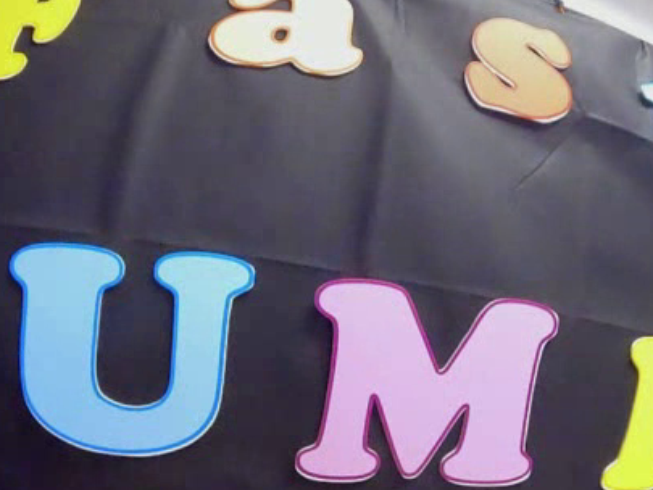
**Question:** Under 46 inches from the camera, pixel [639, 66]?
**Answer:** Yes.

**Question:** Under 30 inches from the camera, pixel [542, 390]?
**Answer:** Yes.

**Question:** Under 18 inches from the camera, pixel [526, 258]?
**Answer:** No.

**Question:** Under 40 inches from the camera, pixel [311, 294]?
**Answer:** Yes.

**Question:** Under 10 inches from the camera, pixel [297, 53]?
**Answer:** No.

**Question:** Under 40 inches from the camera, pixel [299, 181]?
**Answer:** Yes.

